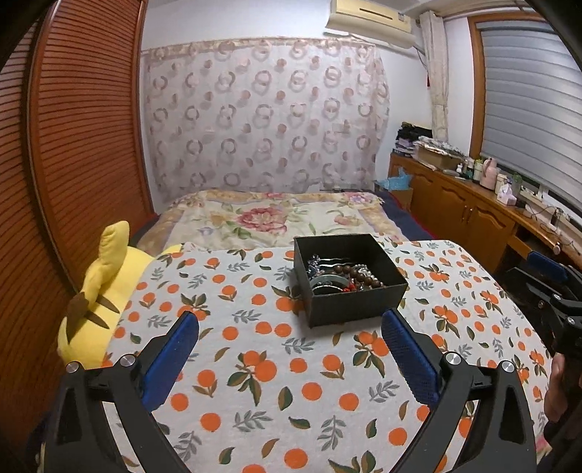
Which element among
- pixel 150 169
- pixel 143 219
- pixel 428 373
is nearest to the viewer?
pixel 428 373

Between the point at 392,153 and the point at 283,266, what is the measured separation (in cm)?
223.4

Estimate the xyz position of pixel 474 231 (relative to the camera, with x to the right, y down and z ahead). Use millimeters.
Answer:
(1220, -50, 1156)

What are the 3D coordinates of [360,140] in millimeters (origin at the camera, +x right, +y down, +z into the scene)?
(667, -931, 2002)

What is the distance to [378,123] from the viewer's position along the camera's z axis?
1.929m

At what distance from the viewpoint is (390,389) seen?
0.188 m

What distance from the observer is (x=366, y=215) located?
1.251 meters

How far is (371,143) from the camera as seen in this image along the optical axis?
79.22 inches

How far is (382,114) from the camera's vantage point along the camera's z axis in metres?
1.887

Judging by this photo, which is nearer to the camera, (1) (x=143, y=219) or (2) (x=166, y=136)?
(1) (x=143, y=219)

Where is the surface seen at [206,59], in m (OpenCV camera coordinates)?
(-0.745, -1.589, 1.474)

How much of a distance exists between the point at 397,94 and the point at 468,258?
2.161m

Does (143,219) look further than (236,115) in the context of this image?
No

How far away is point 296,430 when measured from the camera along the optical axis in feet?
0.510

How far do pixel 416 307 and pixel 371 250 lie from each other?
0.119 meters

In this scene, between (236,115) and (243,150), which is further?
(243,150)

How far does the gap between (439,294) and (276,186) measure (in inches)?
78.16

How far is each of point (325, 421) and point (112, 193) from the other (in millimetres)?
1078

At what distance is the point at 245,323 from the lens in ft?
0.887

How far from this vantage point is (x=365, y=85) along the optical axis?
1.737m

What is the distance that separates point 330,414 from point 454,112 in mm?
2432

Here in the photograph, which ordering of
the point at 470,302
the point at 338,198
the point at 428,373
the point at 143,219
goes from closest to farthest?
the point at 428,373 → the point at 470,302 → the point at 143,219 → the point at 338,198

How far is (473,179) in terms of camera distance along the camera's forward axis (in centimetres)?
138.3
